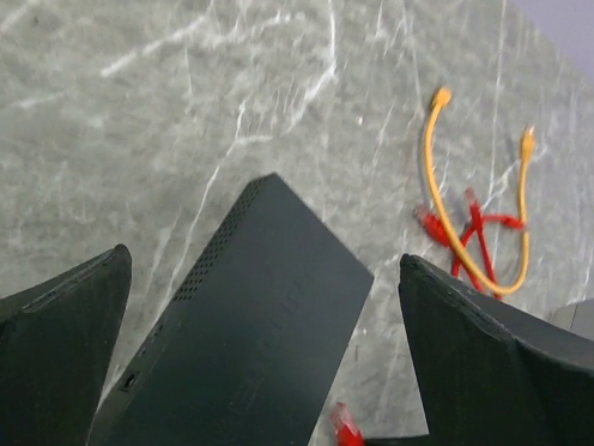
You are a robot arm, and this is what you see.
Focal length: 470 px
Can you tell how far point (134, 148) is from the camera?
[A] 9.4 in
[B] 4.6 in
[A] 9.4 in
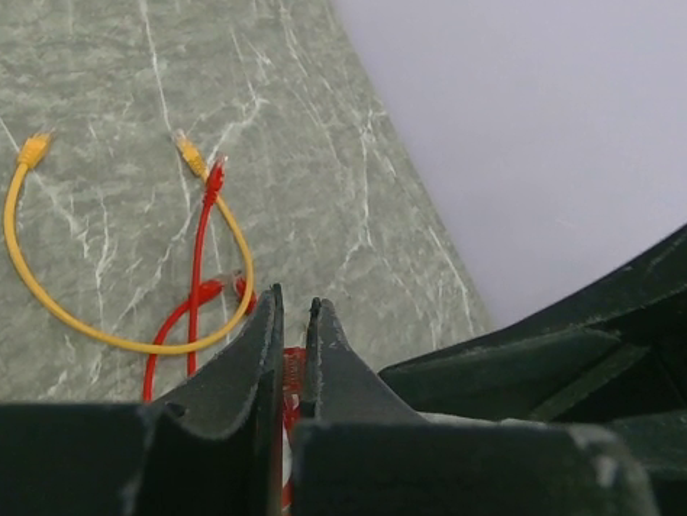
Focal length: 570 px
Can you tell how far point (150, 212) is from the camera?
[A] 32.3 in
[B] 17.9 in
[B] 17.9 in
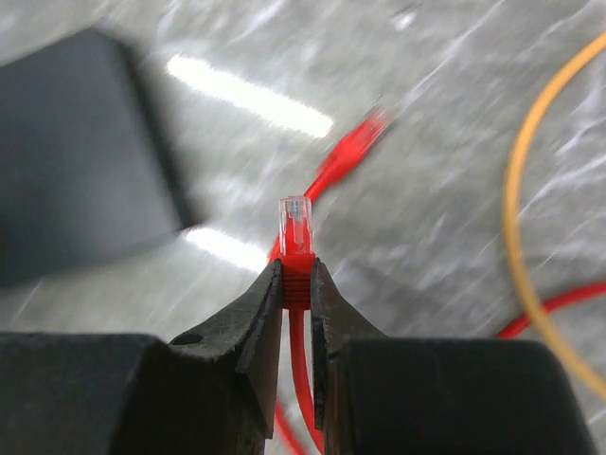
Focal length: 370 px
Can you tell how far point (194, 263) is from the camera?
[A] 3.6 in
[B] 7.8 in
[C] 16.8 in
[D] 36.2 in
[B] 7.8 in
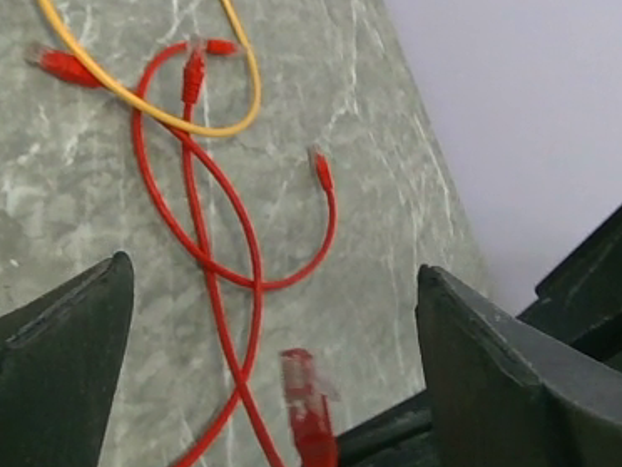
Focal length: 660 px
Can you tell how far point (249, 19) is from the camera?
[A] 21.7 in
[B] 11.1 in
[A] 21.7 in
